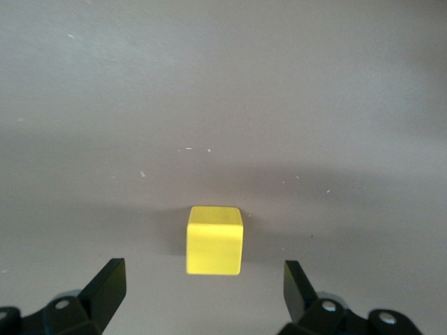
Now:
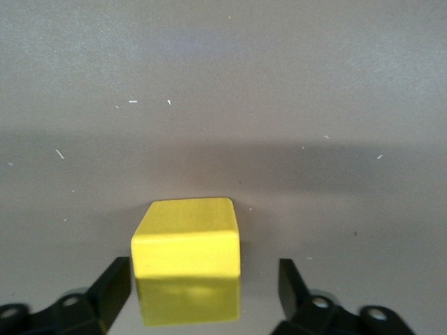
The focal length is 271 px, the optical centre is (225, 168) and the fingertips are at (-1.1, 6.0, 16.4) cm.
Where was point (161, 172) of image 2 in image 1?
[200, 189]
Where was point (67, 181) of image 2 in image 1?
[144, 190]
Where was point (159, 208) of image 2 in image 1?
[198, 210]
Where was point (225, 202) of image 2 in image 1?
[235, 210]
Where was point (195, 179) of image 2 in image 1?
[219, 195]
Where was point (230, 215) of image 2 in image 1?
[238, 217]
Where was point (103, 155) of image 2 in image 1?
[167, 177]
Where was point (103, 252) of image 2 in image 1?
[159, 234]
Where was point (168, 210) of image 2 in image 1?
[204, 211]
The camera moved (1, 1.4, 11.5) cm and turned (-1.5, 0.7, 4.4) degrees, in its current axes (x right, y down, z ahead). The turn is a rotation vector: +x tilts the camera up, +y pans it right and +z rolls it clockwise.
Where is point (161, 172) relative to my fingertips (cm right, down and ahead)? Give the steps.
Match in image 1: (200, 189)
Lens distortion: small
With the camera's turn undone = (200, 189) rotated by (1.5, -0.7, -4.4) degrees = (198, 184)
Disparity in x = 198 - 161 = 37 px
Pixels from centre = 198 - 225 = -27 px
Depth = (focal length * move right - pixels from centre * move ahead) / disparity = (271 * 1 - (-27) * 11.5) / 37 = (271 - (-310.5)) / 37 = 581.5 / 37 = 15.7 cm
Right of the camera = (x - centre x) * depth / focal length = (161 - 225) * 15.7 / 271 = -3.7 cm
Down from the camera = (y - centre y) * depth / focal length = (172 - 168) * 15.7 / 271 = 0.2 cm
Offset = (right, down, depth) - fingertips = (-3.7, 0.2, 15.7) - (-1.1, 6.0, 16.4) = (-2.6, -5.8, -0.7) cm
If I closed now, would that point be between the fingertips? no
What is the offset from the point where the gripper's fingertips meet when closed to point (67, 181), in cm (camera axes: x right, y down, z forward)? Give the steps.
Match in image 1: (144, 190)
Lens distortion: small
With the camera's turn undone = (144, 190) rotated by (1.5, -0.7, -4.4) degrees = (142, 189)
Disparity in x = 142 - 67 = 75 px
Pixels from centre = 142 - 225 = -83 px
Depth = (focal length * move right - pixels from centre * move ahead) / disparity = (271 * 1 - (-83) * 11.5) / 75 = (271 - (-954.5)) / 75 = 1225.5 / 75 = 16.3 cm
Right of the camera = (x - centre x) * depth / focal length = (67 - 225) * 16.3 / 271 = -9.5 cm
Down from the camera = (y - centre y) * depth / focal length = (181 - 168) * 16.3 / 271 = 0.8 cm
Offset = (right, down, depth) - fingertips = (-9.5, 0.8, 16.3) - (-1.1, 6.0, 16.4) = (-8.4, -5.2, -0.1) cm
If I closed now, would that point be between the fingertips? no
